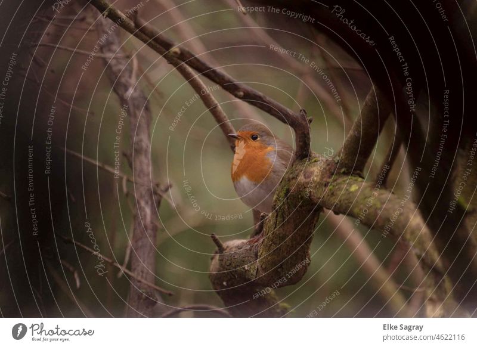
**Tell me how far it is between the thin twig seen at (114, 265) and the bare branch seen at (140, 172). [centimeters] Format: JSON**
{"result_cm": 12.5}

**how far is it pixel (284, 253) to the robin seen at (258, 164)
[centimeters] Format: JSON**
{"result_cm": 11.9}

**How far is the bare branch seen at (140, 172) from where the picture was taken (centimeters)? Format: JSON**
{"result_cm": 92.7}

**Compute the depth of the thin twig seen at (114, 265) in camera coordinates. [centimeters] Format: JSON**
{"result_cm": 92.7}

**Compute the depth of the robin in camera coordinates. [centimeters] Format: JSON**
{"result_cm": 91.5}

